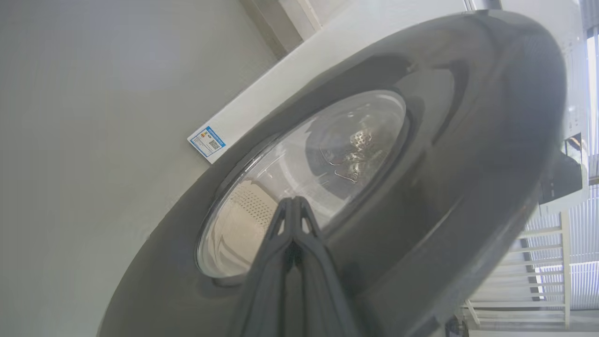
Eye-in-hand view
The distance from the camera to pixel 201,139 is 593 mm.
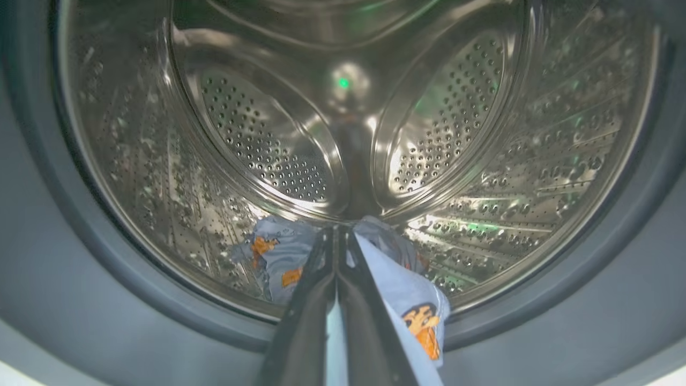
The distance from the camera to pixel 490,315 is 182 mm.
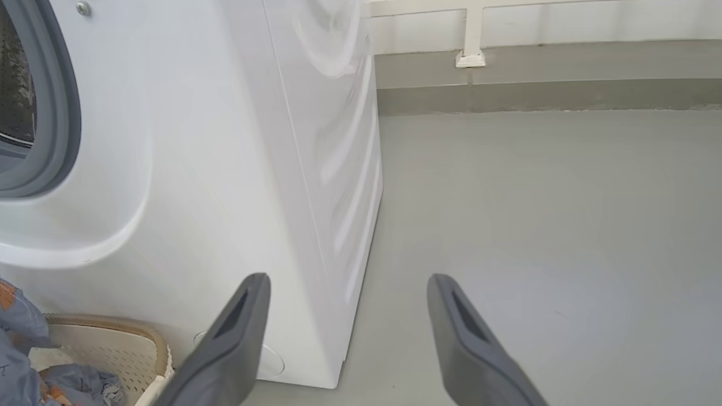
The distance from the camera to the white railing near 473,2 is 880 mm.
